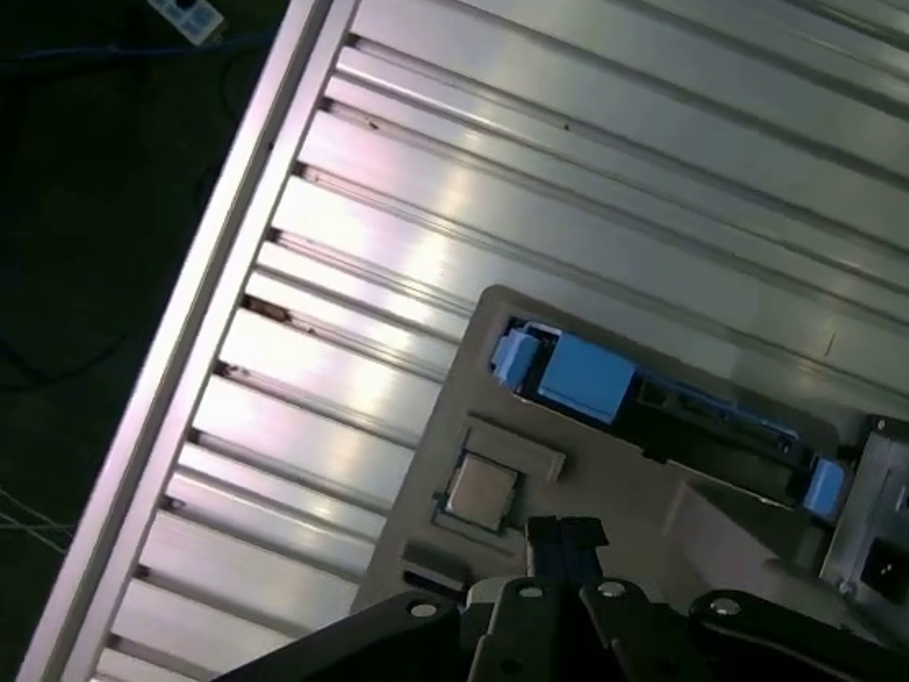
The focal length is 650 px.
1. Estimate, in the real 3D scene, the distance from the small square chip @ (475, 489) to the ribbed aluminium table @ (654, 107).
Close to 237 mm.
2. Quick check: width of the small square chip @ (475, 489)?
It's about 34 mm across.
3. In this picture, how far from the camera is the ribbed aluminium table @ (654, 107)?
375 mm from the camera.
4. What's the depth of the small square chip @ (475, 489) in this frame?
Maybe 346 mm.
